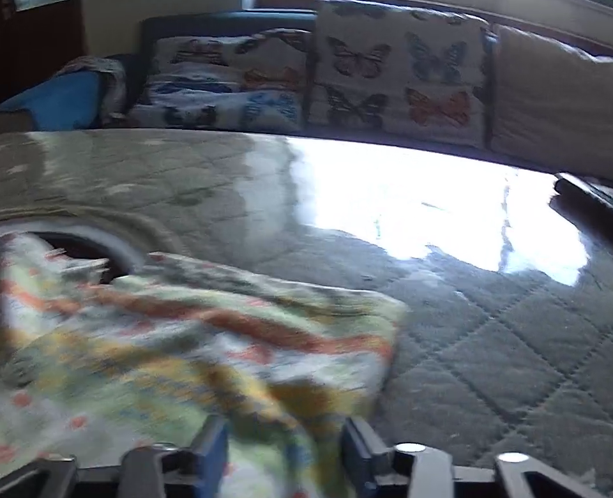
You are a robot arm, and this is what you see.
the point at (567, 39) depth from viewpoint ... 1.8 m
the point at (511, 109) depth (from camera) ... 1.5 m
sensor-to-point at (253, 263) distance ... 0.3 m
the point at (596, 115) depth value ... 1.4 m
